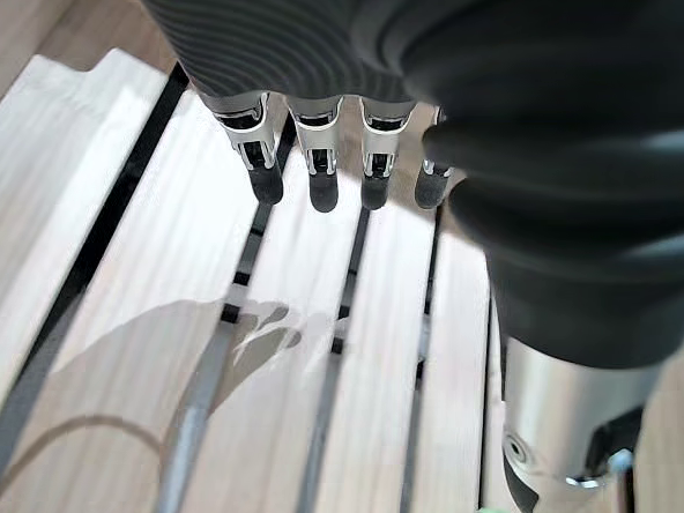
Measured from the camera, the closer of point column 259, row 120 and point column 244, row 366 is point column 259, row 120.
Along the camera's viewing axis, point column 255, row 347 is 237 millimetres out.
Judging by eye, point column 441, row 392 is 301 millimetres from the camera.
The camera's distance to point column 487, row 312 comes out to 354 millimetres.
The distance of point column 259, row 120 from point column 468, row 471 is about 309 millimetres.
The camera's distance to point column 395, row 481 comes out to 259 millimetres.
Looking through the camera, point column 468, row 471 is about 291 millimetres away.
